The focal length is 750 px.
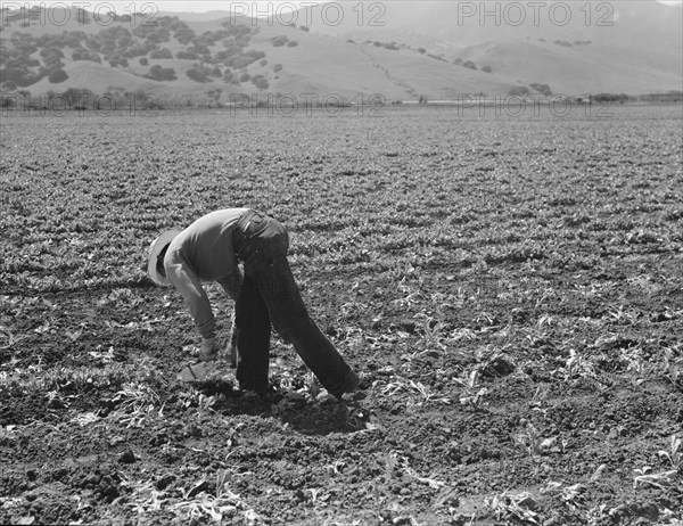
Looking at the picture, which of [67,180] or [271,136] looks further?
[271,136]

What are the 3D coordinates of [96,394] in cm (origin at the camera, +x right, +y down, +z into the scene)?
(-207, 111, 636)

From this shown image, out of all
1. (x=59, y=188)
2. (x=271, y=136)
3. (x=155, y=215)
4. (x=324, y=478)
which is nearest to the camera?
(x=324, y=478)

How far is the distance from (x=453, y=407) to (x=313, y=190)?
1193 cm

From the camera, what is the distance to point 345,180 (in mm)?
19484

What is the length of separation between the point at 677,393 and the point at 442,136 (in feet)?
96.5

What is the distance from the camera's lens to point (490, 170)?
22000 millimetres

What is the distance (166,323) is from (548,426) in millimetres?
4328

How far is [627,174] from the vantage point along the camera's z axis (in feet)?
65.9

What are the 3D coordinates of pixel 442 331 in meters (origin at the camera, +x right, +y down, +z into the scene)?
(1.07, 0.73, 8.03)

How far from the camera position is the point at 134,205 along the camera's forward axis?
1561 centimetres

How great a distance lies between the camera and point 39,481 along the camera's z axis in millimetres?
5008

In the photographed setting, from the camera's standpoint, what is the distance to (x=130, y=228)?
13.4 metres

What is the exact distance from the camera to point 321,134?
35656mm

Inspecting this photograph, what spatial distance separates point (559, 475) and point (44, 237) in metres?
9.80

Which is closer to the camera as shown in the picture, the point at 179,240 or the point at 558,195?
the point at 179,240

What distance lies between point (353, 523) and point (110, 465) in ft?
5.90

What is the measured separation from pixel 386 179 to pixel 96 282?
1112 centimetres

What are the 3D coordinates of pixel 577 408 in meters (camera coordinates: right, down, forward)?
(1.93, 1.18, 6.14)

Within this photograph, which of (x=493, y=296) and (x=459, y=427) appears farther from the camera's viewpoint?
(x=493, y=296)

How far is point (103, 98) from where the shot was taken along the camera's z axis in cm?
6322

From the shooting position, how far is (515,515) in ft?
15.5

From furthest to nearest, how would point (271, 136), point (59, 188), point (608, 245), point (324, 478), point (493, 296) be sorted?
point (271, 136), point (59, 188), point (608, 245), point (493, 296), point (324, 478)
